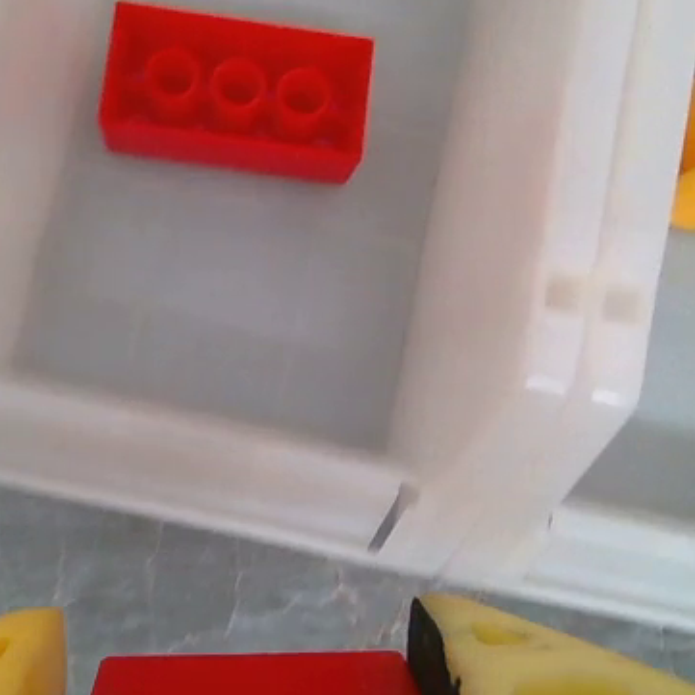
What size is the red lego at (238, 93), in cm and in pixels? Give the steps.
Actual span ≈ 6.3 cm
Edge pixels: (107, 74), (366, 113)
Apparent span = √((366 - 107)² + (113 - 74)²) = 262 px
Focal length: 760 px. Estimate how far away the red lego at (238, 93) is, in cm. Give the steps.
Distance = focal length × actual span / apparent span = 760 × 6.3 / 262 = 18.3 cm
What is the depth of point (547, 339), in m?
0.126
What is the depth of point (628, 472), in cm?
20.3
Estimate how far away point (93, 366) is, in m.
0.197
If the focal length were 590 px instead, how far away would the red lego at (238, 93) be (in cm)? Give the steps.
Distance = focal length × actual span / apparent span = 590 × 6.3 / 262 = 14.2 cm
